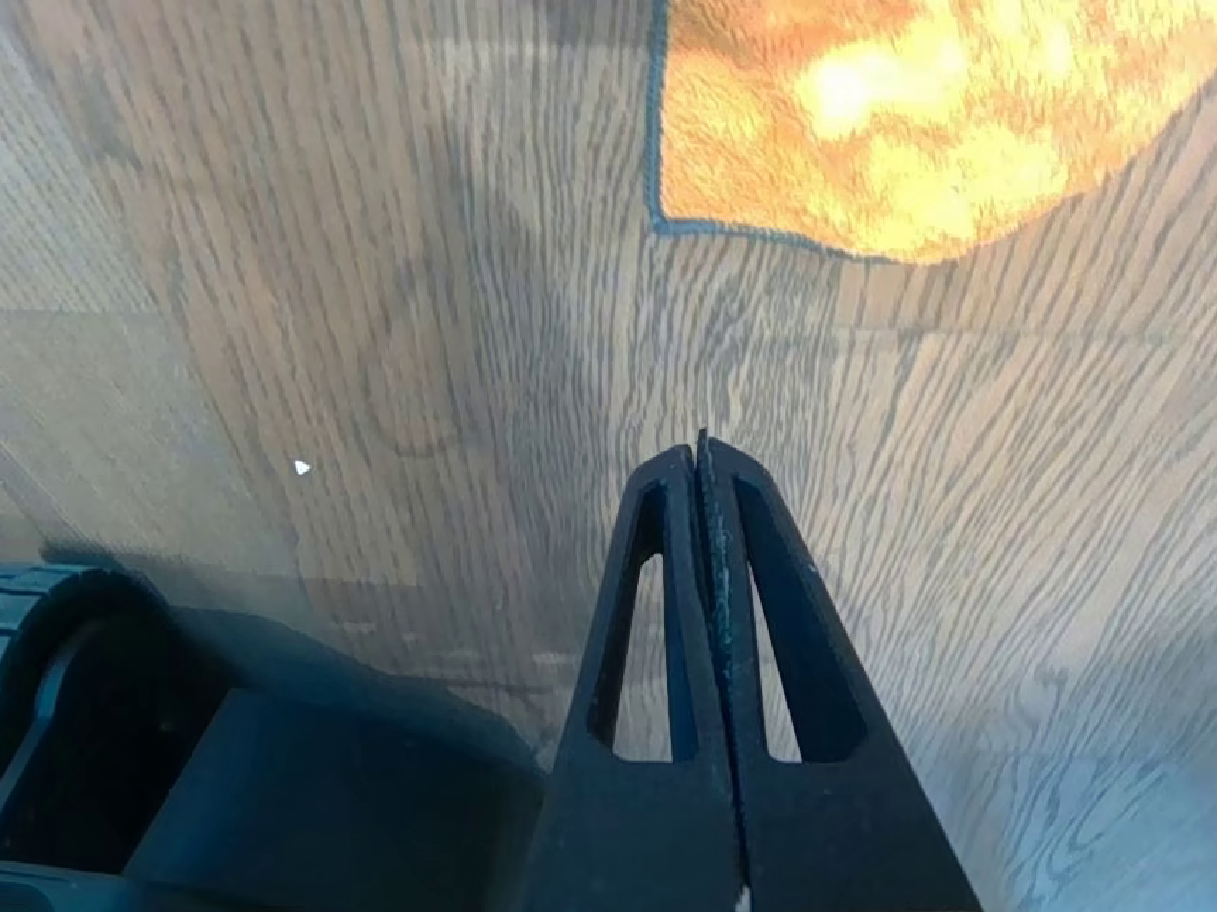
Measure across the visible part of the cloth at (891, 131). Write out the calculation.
Real size: about 14.0 cm
Edge pixels: (662, 131), (1159, 131)
Size in the image = 1159 - 662 = 497 px
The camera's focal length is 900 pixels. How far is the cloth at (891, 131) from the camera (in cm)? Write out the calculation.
Depth = focal length * real size / size in the image = 900 * 14.0 / 497 = 25.4 cm
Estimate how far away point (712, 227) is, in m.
0.294
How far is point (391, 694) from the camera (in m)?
0.553
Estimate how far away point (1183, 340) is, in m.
0.314
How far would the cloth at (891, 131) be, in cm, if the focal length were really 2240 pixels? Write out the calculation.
Depth = focal length * real size / size in the image = 2240 * 14.0 / 497 = 63.1 cm
